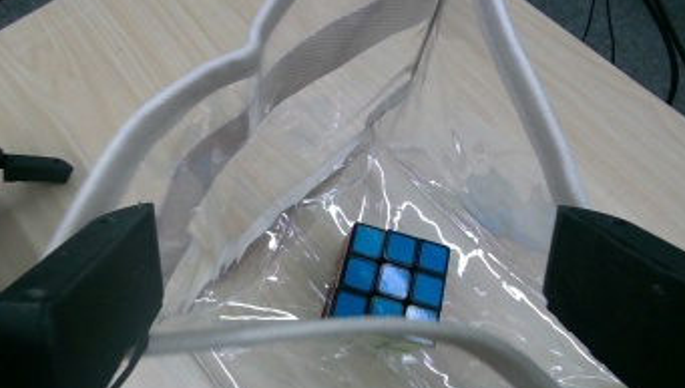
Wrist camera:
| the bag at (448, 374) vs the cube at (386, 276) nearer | The cube. |
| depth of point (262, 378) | 27 cm. |
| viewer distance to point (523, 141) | 34 cm. |
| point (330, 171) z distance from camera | 32 cm. |
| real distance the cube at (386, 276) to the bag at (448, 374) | 9 cm. |
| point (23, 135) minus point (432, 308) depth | 9 cm. |
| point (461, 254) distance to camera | 30 cm. |
